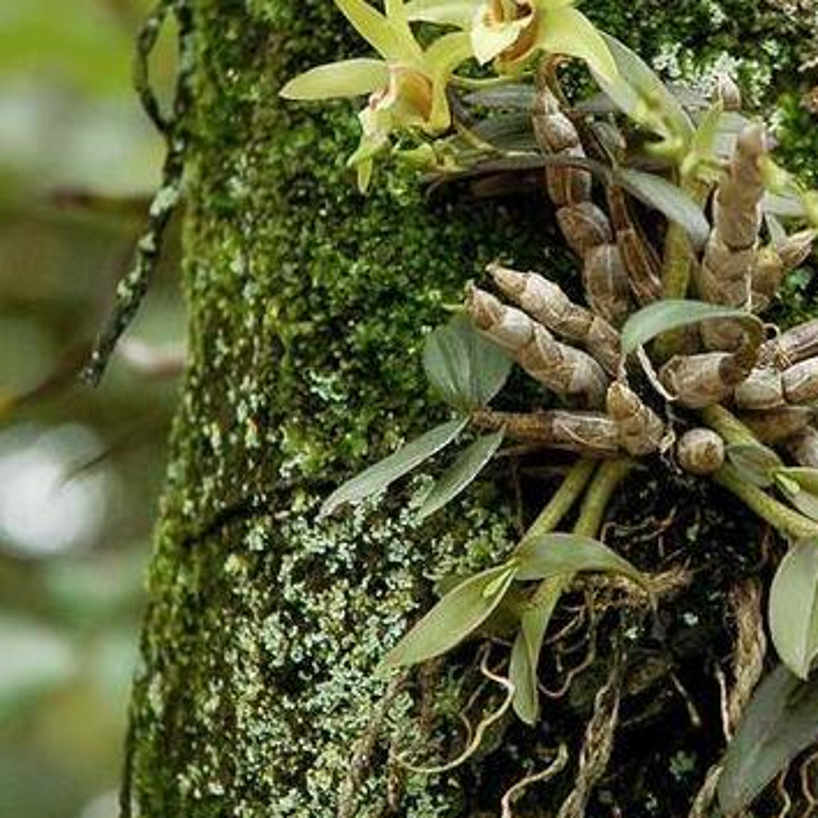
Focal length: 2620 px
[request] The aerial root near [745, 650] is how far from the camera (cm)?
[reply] I'd say 70.8 cm.
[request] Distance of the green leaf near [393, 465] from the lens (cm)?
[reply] Approximately 70.1 cm.
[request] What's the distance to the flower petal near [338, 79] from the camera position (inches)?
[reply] 27.6 in, roughly.
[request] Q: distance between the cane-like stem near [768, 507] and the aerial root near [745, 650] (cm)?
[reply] 4.0 cm
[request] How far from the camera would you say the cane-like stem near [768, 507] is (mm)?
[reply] 704 mm.
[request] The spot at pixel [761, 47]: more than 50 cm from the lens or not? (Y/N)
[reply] Y
